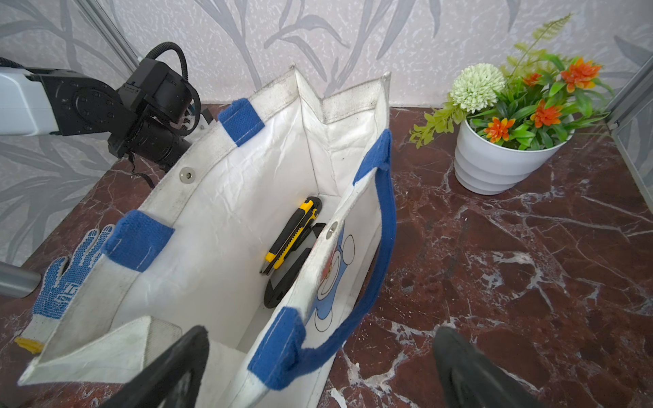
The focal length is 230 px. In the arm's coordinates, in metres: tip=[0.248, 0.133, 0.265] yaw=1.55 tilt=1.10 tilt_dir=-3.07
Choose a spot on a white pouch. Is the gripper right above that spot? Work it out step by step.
White pouch: at (289, 146)
Going straight down, the gripper lands at: (355, 370)
Offset right in the image ≈ -0.059 m
Offset up in the image ≈ 0.221 m
Image right, in the arm's axes = (cos(yaw), sin(yaw)) = (cos(1.55), sin(1.55)) = (0.021, 1.000)
Image up, in the arm's axes = (-sin(yaw), cos(yaw)) = (-1.000, 0.021)
Move = offset right × image right + offset up × image up = -0.059 × (0.021, 1.000) + 0.221 × (-1.000, 0.021) = (-0.222, -0.054) m
Target = tip + move = (0.248, 0.133) + (-0.222, -0.054) = (0.026, 0.079) m
Length of the move = √((-0.222)² + (-0.054)²) = 0.228 m
Lined up (within 0.02 m)? 0.228 ≥ 0.02, so no
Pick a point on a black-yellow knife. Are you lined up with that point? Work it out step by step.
Black-yellow knife: at (291, 237)
Going straight down, the gripper lands at: (355, 370)
Offset right in the image ≈ -0.090 m
Offset up in the image ≈ 0.171 m
Image right, in the arm's axes = (cos(yaw), sin(yaw)) = (cos(1.55), sin(1.55)) = (0.021, 1.000)
Image up, in the arm's axes = (-sin(yaw), cos(yaw)) = (-1.000, 0.021)
Move = offset right × image right + offset up × image up = -0.090 × (0.021, 1.000) + 0.171 × (-1.000, 0.021) = (-0.173, -0.086) m
Target = tip + move = (0.248, 0.133) + (-0.173, -0.086) = (0.075, 0.047) m
Length of the move = √((-0.173)² + (-0.086)²) = 0.193 m
Lined up (within 0.02 m)? 0.193 ≥ 0.02, so no
